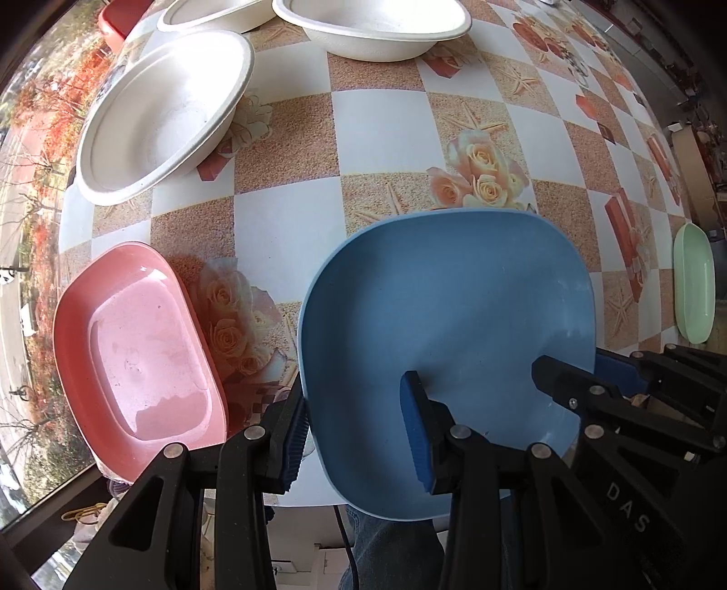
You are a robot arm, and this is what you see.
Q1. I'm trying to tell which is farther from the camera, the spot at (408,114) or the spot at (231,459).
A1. The spot at (408,114)

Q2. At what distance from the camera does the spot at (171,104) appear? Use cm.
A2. ~12.9cm

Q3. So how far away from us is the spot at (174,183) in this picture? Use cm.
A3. ~13.5cm

